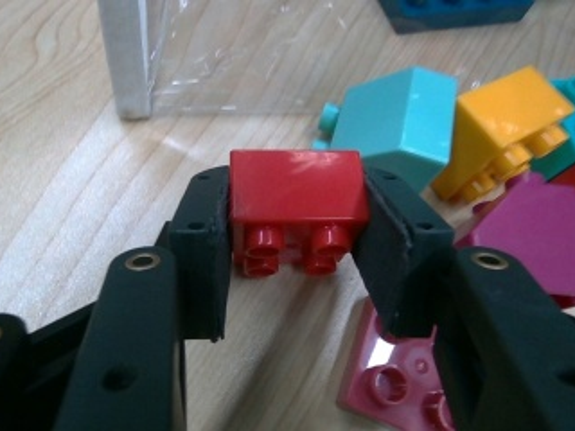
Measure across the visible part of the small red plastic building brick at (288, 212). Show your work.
Real size ≈ 3.1 cm
Edges: (230, 212), (369, 212)
Size in the image = 369 − 230 = 139 px
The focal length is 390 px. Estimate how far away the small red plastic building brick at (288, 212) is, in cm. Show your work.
Depth = focal length × real size / size in the image = 390 × 3.1 / 139 = 8.7 cm
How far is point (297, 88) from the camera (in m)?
0.146
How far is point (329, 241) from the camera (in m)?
0.086
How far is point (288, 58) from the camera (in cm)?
15.2
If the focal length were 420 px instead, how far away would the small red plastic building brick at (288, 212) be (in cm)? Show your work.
Depth = focal length × real size / size in the image = 420 × 3.1 / 139 = 9.4 cm
